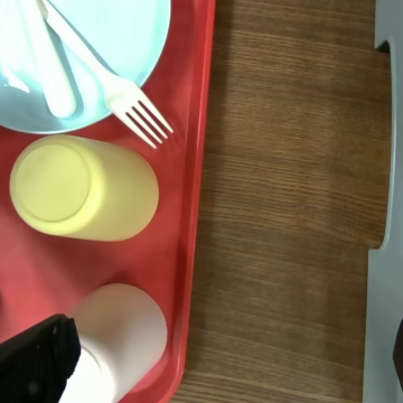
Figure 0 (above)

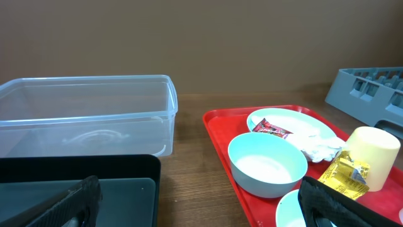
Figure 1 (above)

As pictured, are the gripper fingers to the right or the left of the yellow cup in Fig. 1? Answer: Left
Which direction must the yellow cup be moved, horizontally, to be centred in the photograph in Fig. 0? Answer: Right
